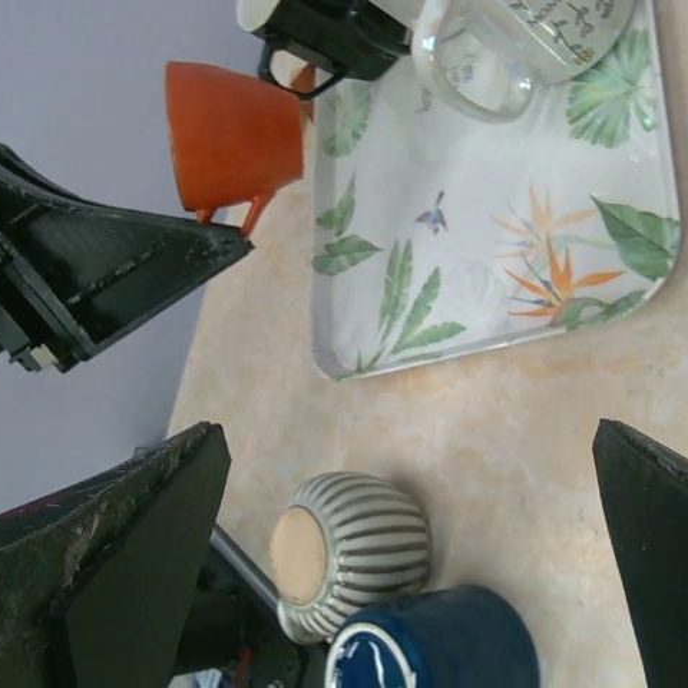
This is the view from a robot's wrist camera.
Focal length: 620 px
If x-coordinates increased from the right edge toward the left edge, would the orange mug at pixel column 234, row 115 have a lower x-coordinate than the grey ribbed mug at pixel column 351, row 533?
no
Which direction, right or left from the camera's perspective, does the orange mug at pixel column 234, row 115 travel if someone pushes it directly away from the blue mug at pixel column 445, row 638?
left
